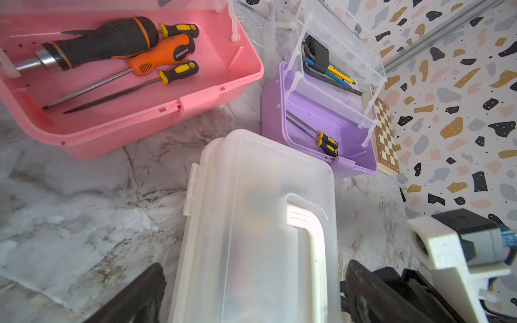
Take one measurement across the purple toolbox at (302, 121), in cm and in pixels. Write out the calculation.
Physical size ≈ 25.2 cm
Opposite edges: (264, 90), (365, 173)
Size in the image = sqrt((365 - 264)^2 + (173 - 90)^2) = 131 px
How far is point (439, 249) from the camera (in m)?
0.131
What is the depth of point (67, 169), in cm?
18.8
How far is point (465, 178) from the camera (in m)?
0.531
